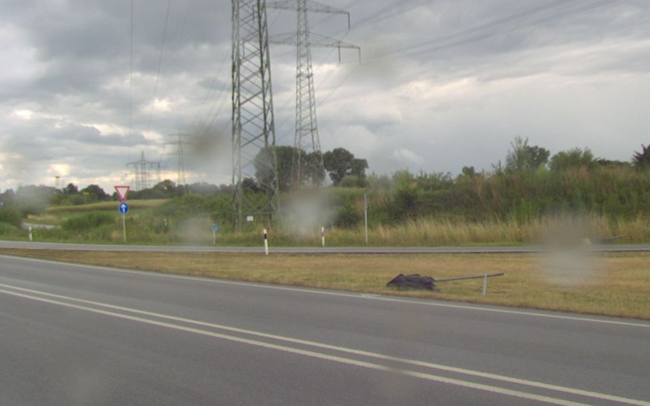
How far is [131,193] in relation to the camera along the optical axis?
40.1 metres

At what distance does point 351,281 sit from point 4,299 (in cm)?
773

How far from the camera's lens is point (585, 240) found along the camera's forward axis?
30.1m

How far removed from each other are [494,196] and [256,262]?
19615 millimetres

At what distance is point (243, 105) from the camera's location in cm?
4338

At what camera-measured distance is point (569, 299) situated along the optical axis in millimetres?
11340

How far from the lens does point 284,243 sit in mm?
37330

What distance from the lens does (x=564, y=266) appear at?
18.5 meters

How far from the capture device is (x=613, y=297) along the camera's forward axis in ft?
37.4

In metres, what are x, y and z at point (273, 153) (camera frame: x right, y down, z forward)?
(-3.70, -3.44, 43.93)

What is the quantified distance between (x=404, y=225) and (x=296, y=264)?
17710 millimetres

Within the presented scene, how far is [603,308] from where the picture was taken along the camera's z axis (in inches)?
390

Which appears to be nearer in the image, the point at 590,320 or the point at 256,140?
the point at 590,320

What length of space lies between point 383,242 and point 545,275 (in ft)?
64.7

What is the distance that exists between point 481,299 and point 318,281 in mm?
5858

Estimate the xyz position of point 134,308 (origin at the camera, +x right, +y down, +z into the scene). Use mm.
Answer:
(-3442, 1850, 11119)

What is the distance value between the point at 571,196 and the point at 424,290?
28340mm

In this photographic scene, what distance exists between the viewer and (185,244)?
40.2 m

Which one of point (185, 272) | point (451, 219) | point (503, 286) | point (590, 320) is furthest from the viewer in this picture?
point (451, 219)

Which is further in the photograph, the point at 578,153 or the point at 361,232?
the point at 578,153

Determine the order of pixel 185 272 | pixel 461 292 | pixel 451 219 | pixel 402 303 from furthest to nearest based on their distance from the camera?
pixel 451 219 > pixel 185 272 > pixel 461 292 > pixel 402 303

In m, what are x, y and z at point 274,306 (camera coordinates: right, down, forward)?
(-0.89, 1.80, 10.80)

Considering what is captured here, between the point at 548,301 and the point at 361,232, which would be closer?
the point at 548,301
